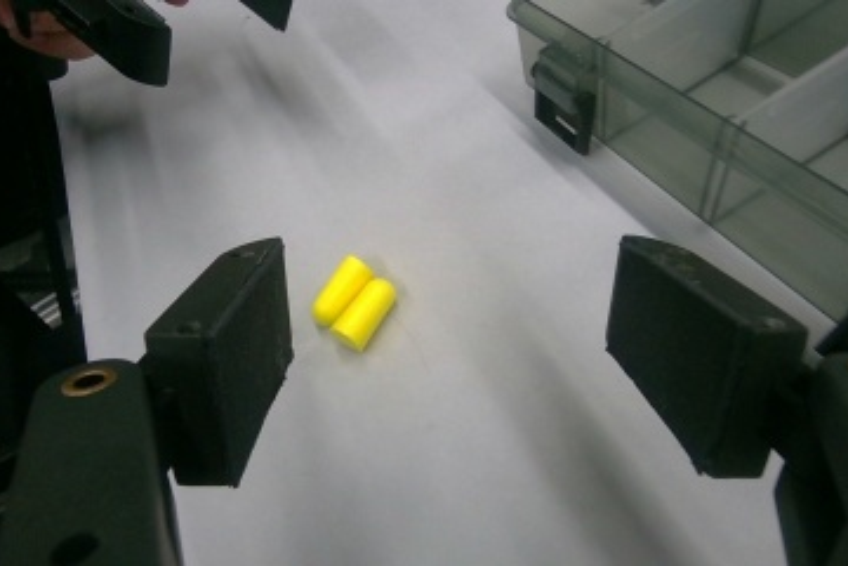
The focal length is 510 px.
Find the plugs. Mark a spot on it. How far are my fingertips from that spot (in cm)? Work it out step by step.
Where the fingertips would meet: pixel (454, 312), depth ~ 11.2 cm
Plugs: pixel (354, 305), depth ~ 16.5 cm
Ahead = object depth - fingertip depth = 16.5 - 11.2 = 5.3 cm
Right of the fingertips ~ -2.8 cm
Down from the fingertips ~ 0.1 cm
Total distance = sqrt(ahead**2 + right**2 + down**2) = sqrt(5.3**2 + (-2.8)**2 + 0.1**2) = 6.0 cm
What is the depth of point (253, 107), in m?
0.261
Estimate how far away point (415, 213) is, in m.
0.192
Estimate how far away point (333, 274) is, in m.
0.174
